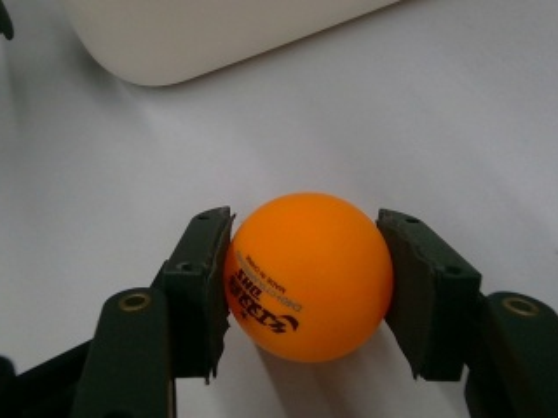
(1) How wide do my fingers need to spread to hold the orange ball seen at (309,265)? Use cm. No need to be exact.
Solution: 3 centimetres
